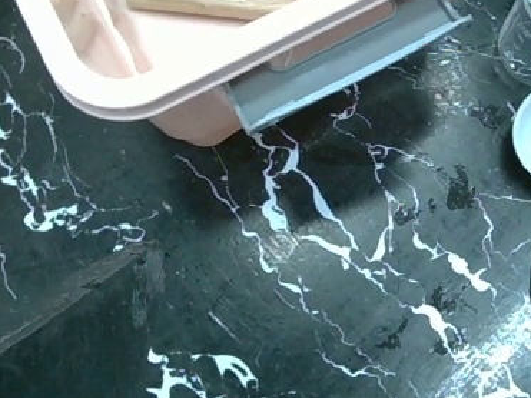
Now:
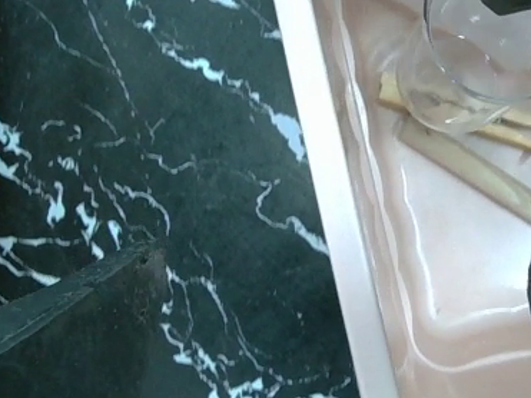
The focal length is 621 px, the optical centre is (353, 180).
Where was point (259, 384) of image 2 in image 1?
[74, 210]
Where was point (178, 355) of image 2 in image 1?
[5, 177]
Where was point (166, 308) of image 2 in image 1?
[4, 135]
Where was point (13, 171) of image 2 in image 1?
out of view
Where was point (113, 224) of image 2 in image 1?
out of view
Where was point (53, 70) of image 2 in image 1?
out of view
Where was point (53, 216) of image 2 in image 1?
out of view
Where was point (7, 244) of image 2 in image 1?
out of view
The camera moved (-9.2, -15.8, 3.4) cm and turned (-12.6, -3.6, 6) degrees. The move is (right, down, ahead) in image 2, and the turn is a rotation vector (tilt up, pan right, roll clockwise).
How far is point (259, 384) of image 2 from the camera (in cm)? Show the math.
Match in image 1: (74, 210)
Lens distortion: small
Corrected for the turn = (74, 210) rotated by (12.6, 3.6, -6) degrees = (115, 100)
Disparity in y = 100 − 384 = -284 px
Pixels from centre = 100 − 180 = -80 px
Depth = (focal length × move down − pixels from centre × move ahead) ÷ disparity = (621 × (-15.8) − (-80) × 3.4) ÷ (-284) = (-9811.8 − (-272)) ÷ (-284) = -9539.8 ÷ (-284) = 33.6 cm
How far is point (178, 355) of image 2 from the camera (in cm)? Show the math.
Match in image 1: (5, 177)
Lens distortion: small
Corrected for the turn = (5, 177) rotated by (12.6, 3.6, -6) degrees = (43, 75)
Disparity in y = 75 − 355 = -280 px
Pixels from centre = 75 − 180 = -105 px
Depth = (focal length × move down − pixels from centre × move ahead) ÷ disparity = (621 × (-15.8) − (-105) × 3.4) ÷ (-280) = (-9811.8 − (-357)) ÷ (-280) = -9454.8 ÷ (-280) = 33.8 cm
